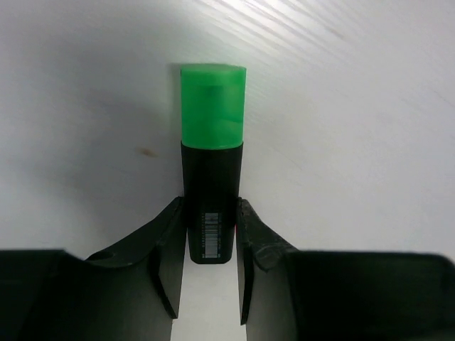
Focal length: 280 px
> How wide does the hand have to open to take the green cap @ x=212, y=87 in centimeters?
2.6 cm
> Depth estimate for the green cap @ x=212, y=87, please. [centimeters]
10.7 cm
